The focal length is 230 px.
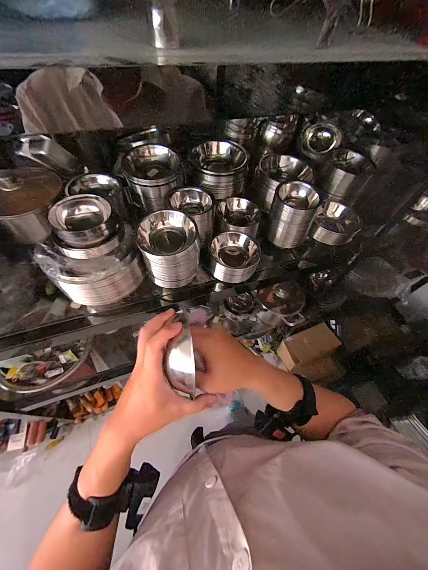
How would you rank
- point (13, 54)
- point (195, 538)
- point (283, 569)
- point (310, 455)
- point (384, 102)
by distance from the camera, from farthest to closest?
1. point (384, 102)
2. point (13, 54)
3. point (310, 455)
4. point (195, 538)
5. point (283, 569)

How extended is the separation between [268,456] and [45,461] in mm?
1564

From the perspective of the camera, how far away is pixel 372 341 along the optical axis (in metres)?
1.226

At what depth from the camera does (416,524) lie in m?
0.191

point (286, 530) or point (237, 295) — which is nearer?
point (286, 530)

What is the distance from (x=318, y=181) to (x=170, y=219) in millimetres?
574

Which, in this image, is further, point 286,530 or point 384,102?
point 384,102

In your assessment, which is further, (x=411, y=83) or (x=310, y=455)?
(x=411, y=83)

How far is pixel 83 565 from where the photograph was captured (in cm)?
26.3

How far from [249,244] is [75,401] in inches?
50.98

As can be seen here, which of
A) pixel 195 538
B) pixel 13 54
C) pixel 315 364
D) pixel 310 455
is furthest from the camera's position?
pixel 315 364

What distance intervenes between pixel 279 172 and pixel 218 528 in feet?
2.719

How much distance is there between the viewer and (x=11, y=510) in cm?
120.0

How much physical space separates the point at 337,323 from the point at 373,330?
0.192 meters

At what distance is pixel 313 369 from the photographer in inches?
53.89

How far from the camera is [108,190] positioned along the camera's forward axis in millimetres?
624

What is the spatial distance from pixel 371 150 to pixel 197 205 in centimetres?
71.5

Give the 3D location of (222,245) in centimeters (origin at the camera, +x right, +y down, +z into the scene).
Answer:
(2.3, -10.4, 58.6)

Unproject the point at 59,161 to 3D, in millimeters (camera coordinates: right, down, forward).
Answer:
(-424, -339, 619)

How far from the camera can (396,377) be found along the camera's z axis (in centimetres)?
112.1

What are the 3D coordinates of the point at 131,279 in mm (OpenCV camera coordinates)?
(-205, -13, 563)

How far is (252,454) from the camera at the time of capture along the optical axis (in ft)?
1.031

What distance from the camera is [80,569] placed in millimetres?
260
